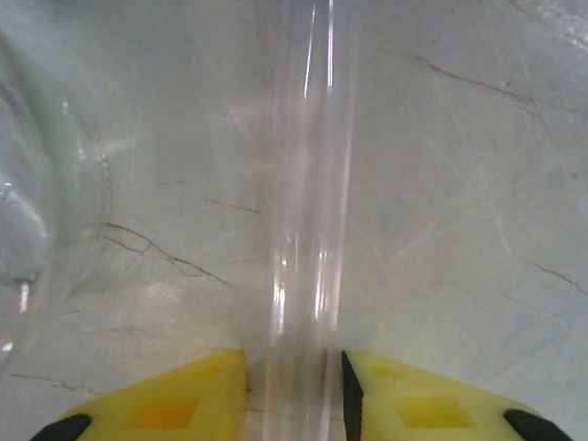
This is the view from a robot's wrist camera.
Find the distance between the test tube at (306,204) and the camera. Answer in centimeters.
8.8 cm
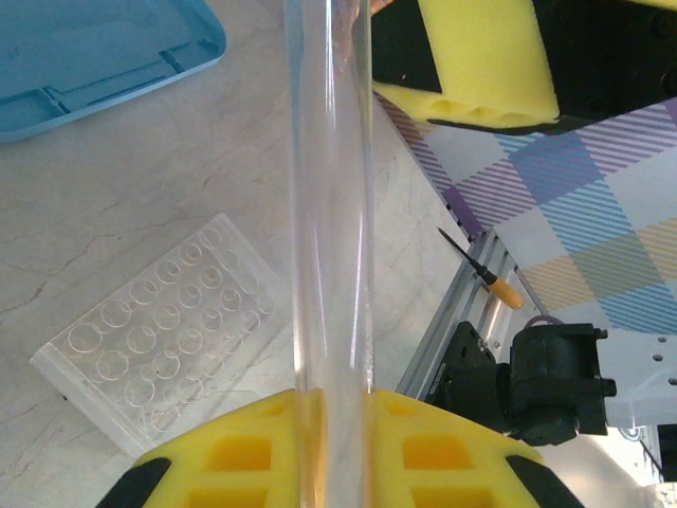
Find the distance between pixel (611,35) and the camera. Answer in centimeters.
12.2 cm
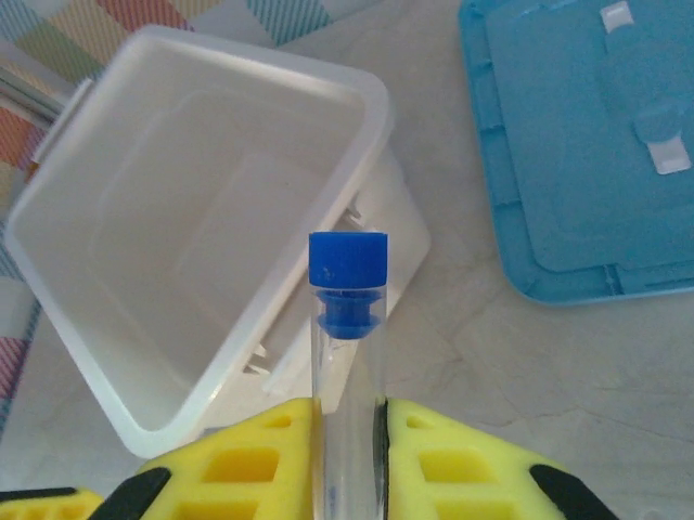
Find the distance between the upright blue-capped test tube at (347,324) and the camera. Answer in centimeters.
7.8 cm
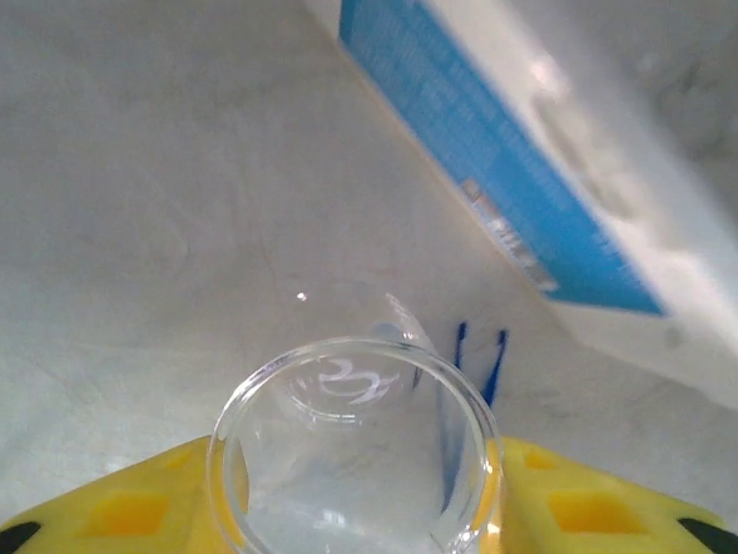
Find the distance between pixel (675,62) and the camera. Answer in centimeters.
30.6 cm
